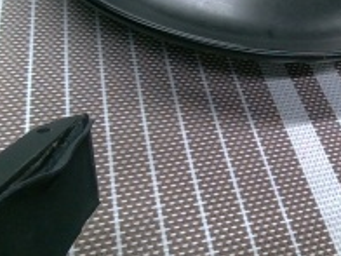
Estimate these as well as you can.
Depth-wise, the striped placemat at pixel (139, 114) or point (25, 208): which comes first?
=> point (25, 208)
How much farther than point (254, 233) is point (68, 109) from the camera, in metres?
=> about 0.028 m
Who's closer to the camera, point (25, 103) or point (322, 227)?
=> point (322, 227)
What's the camera depth reading for point (124, 171), in metres?
=> about 0.130 m
Work out how far point (126, 190) is from the camera's viewpoint. (in metres)
=> about 0.126 m
